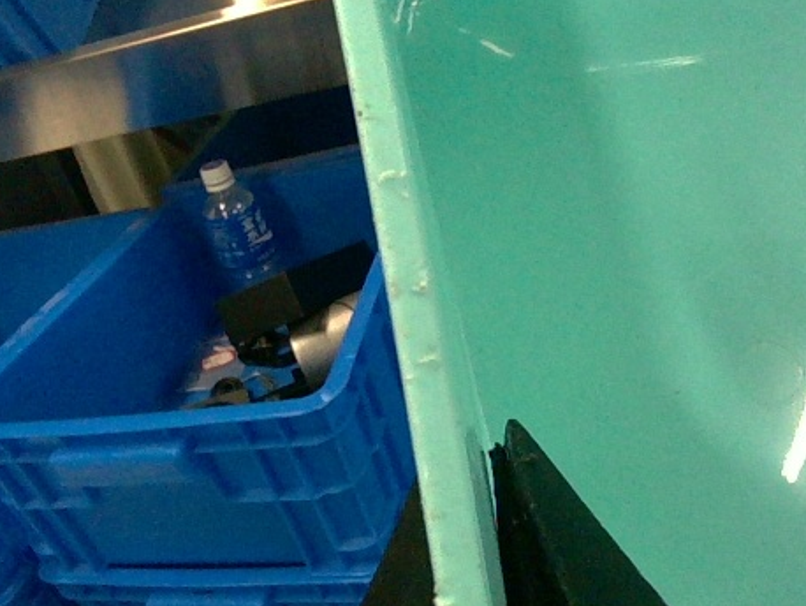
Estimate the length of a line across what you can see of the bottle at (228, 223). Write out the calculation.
Actual size ≈ 5.7 cm
Opposite edges: (210, 233), (259, 209)
Size in pixels = √((259 - 210)² + (233 - 209)²) = 55 px
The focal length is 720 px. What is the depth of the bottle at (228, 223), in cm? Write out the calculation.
Distance = focal length · actual size / size in pixels = 720 · 5.7 / 55 = 74.6 cm
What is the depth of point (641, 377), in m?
0.15
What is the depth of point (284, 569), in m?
0.52
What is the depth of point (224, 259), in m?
0.77
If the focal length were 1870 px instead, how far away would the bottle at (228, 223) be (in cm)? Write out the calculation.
Distance = focal length · actual size / size in pixels = 1870 · 5.7 / 55 = 193.8 cm
